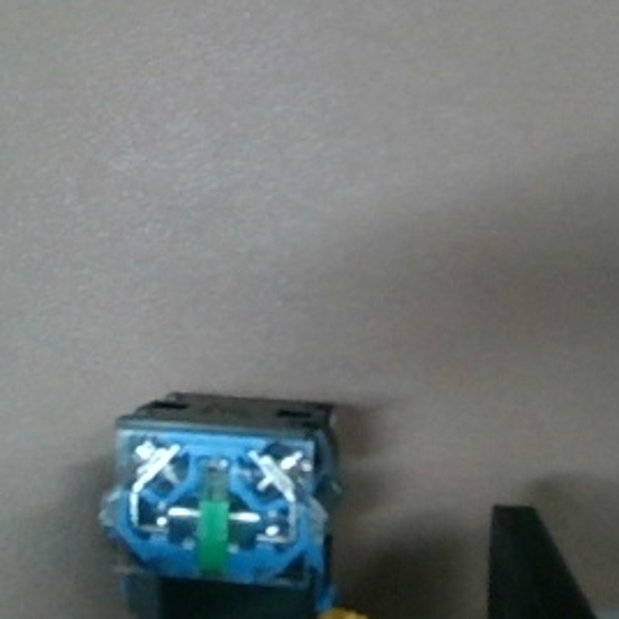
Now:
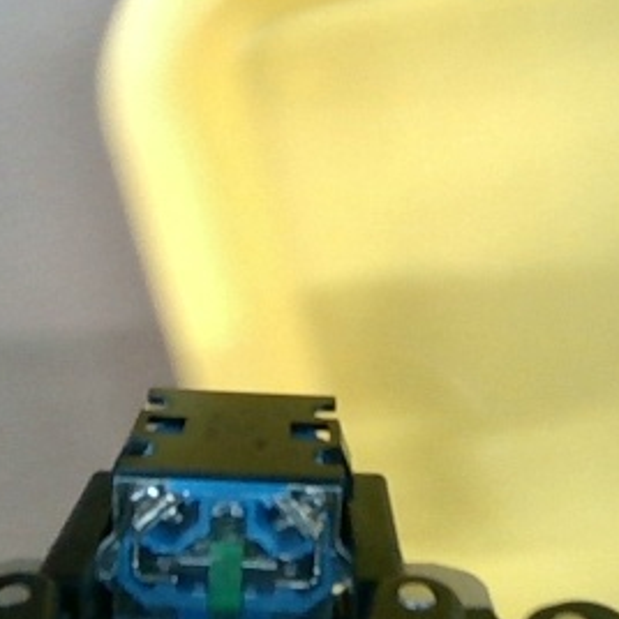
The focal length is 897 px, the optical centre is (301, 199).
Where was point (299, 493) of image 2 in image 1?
moved
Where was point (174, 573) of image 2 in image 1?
moved
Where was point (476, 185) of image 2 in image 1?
out of view
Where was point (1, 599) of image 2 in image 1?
on the gripper
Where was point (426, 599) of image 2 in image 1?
on the gripper
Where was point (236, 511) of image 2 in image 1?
moved
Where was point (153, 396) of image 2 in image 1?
moved
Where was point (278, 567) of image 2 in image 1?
moved
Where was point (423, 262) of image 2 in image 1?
out of view
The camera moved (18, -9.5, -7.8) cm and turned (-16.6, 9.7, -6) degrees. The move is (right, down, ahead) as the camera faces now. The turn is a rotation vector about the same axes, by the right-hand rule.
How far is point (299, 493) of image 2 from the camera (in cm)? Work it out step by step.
Match in image 1: it moved, so can't triangulate
Depth: about 12.7 cm
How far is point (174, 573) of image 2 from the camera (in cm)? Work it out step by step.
Match in image 1: it moved, so can't triangulate
Depth: about 12.6 cm
